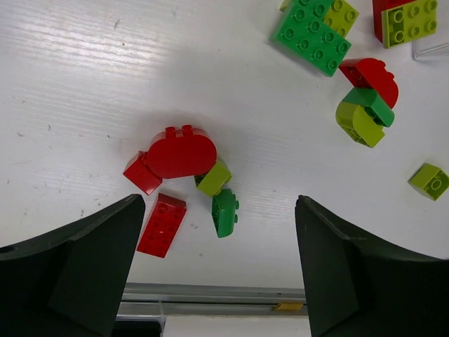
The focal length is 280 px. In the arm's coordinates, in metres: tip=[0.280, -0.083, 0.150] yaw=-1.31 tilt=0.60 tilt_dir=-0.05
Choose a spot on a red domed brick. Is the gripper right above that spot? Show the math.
Red domed brick: pixel (182, 151)
Where the gripper would land: (194, 153)
Error right in the picture ≈ -0.011 m
Error up in the picture ≈ 0.002 m
Picture right, in the arm's axes = (cos(yaw), sin(yaw)) = (cos(-1.31), sin(-1.31)) = (0.258, -0.966)
Picture up, in the arm's axes = (-sin(yaw), cos(yaw)) = (0.966, 0.258)
Move = error right · picture right + error up · picture up = -0.011 · (0.258, -0.966) + 0.002 · (0.966, 0.258) = (-0.001, 0.011) m
New position = tip + move = (0.280, -0.083) + (-0.001, 0.011) = (0.279, -0.072) m
Distance to move = √((-0.001)² + 0.011²) = 0.011 m
Lined up (within 0.02 m)? 0.011 < 0.02, so yes
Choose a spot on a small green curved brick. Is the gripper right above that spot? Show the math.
Small green curved brick: pixel (225, 212)
Where the gripper would land: (194, 153)
Error right in the picture ≈ 0.028 m
Error up in the picture ≈ -0.058 m
Picture right, in the arm's axes = (cos(yaw), sin(yaw)) = (cos(-1.31), sin(-1.31)) = (0.258, -0.966)
Picture up, in the arm's axes = (-sin(yaw), cos(yaw)) = (0.966, 0.258)
Move = error right · picture right + error up · picture up = 0.028 · (0.258, -0.966) + (-0.058) · (0.966, 0.258) = (-0.049, -0.042) m
New position = tip + move = (0.280, -0.083) + (-0.049, -0.042) = (0.231, -0.125) m
Distance to move = √((-0.049)² + (-0.042)²) = 0.065 m
Lined up (within 0.02 m)? 0.065 ≥ 0.02, so no
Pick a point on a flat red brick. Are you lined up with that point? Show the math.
Flat red brick: pixel (162, 225)
Where the gripper would land: (194, 153)
Error right in the picture ≈ -0.033 m
Error up in the picture ≈ -0.078 m
Picture right, in the arm's axes = (cos(yaw), sin(yaw)) = (cos(-1.31), sin(-1.31)) = (0.258, -0.966)
Picture up, in the arm's axes = (-sin(yaw), cos(yaw)) = (0.966, 0.258)
Move = error right · picture right + error up · picture up = -0.033 · (0.258, -0.966) + (-0.078) · (0.966, 0.258) = (-0.084, 0.012) m
New position = tip + move = (0.280, -0.083) + (-0.084, 0.012) = (0.196, -0.071) m
Distance to move = √((-0.084)² + 0.012²) = 0.085 m
Lined up (within 0.02 m)? 0.085 ≥ 0.02, so no
